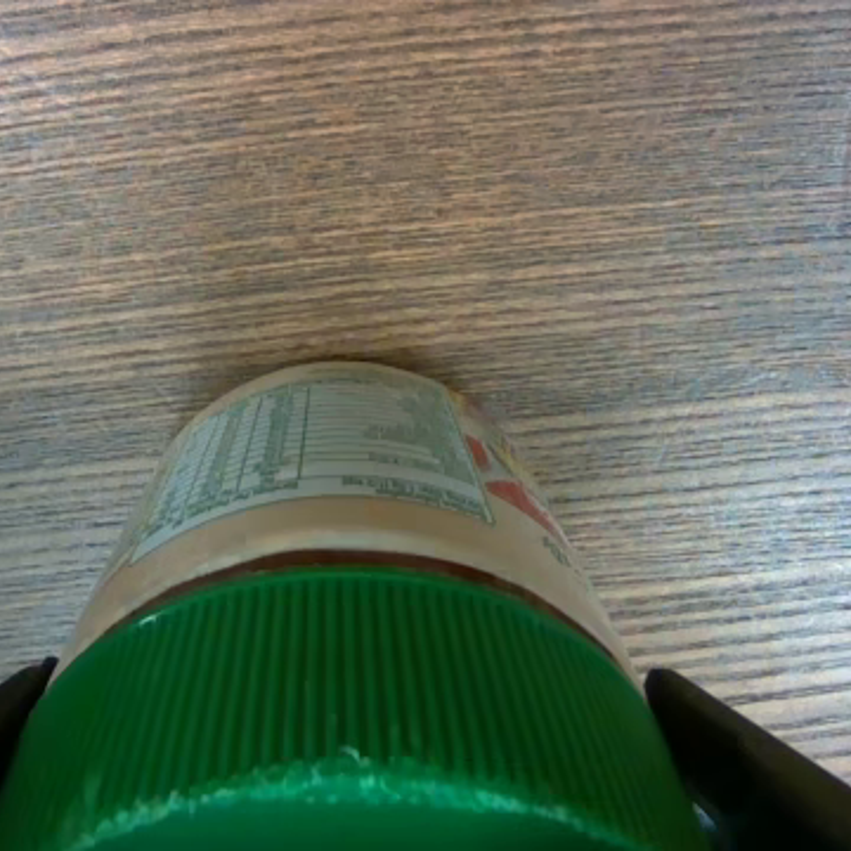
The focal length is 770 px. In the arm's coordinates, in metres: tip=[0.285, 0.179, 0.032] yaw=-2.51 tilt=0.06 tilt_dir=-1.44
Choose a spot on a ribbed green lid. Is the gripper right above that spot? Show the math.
Ribbed green lid: at (348, 710)
Going straight down, the gripper lands at: (344, 530)
Error right in the image ≈ -0.001 m
Error up in the image ≈ 0.028 m, ignoring height (the point only appears below the landing spot because of the viewpoint)
Image right, in the arm's axes = (cos(yaw), sin(yaw)) = (cos(-2.51), sin(-2.51)) = (-0.807, -0.590)
Image up, in the arm's axes = (-sin(yaw), cos(yaw)) = (0.590, -0.807)
Move = error right × image right + error up × image up = -0.001 × (-0.807, -0.590) + 0.028 × (0.590, -0.807) = (0.017, -0.022) m
New position = tip + move = (0.285, 0.179) + (0.017, -0.022) = (0.302, 0.157) m
Length of the move = √(0.017² + (-0.022)²) = 0.028 m
Lined up (within 0.02 m)? 0.028 ≥ 0.02, so no
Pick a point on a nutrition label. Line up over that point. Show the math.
Nutrition label: at (313, 462)
Going straight down, the gripper lands at: (344, 530)
Error right in the image ≈ -0.004 m
Error up in the image ≈ 0.032 m
Image right, in the arm's axes = (cos(yaw), sin(yaw)) = (cos(-2.51), sin(-2.51)) = (-0.807, -0.590)
Image up, in the arm's axes = (-sin(yaw), cos(yaw)) = (0.590, -0.807)
Move = error right × image right + error up × image up = -0.004 × (-0.807, -0.590) + 0.032 × (0.590, -0.807) = (0.022, -0.023) m
New position = tip + move = (0.285, 0.179) + (0.022, -0.023) = (0.307, 0.156) m
Length of the move = √(0.022² + (-0.023)²) = 0.032 m
Lined up to begin with (within 0.02 m)? 0.032 ≥ 0.02, so no
